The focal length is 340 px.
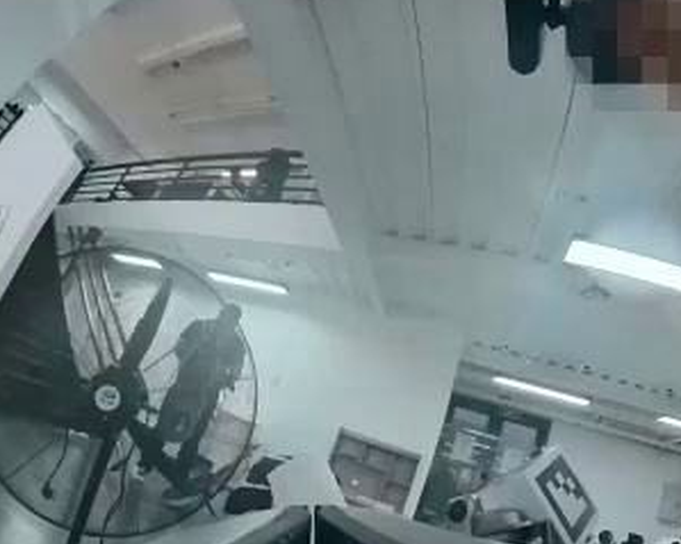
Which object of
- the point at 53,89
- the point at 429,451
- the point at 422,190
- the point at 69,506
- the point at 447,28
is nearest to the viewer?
the point at 69,506

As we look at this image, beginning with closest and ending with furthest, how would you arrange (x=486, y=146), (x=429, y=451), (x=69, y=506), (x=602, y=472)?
(x=69, y=506)
(x=486, y=146)
(x=429, y=451)
(x=602, y=472)

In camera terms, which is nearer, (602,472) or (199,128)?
(602,472)

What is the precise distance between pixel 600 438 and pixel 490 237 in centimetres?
392.7

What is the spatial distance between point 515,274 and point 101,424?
9.597ft

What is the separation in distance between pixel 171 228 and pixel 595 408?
18.983 ft

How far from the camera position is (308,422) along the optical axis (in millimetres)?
3288

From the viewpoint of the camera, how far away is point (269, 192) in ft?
13.051

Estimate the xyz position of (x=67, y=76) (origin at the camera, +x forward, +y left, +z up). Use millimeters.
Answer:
(4436, 4351, 3461)

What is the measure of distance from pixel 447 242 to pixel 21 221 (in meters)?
3.379

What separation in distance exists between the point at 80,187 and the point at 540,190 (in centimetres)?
612.0

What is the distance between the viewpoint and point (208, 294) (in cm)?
90.1

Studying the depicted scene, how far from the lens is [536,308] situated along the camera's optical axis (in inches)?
119.21

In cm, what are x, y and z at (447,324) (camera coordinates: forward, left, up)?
(368.4, -117.8, -55.2)

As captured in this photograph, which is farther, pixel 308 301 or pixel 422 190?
pixel 308 301

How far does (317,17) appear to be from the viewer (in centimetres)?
154.6

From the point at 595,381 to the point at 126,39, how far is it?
853.5 cm

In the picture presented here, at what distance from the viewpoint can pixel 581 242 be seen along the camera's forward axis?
1.638 metres

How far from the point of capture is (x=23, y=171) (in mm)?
2554

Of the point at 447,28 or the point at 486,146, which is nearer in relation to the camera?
the point at 447,28

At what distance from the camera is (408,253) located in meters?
3.014

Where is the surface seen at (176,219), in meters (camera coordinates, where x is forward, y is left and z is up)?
(3.630, 1.818, 0.632)

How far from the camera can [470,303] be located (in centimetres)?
336.4
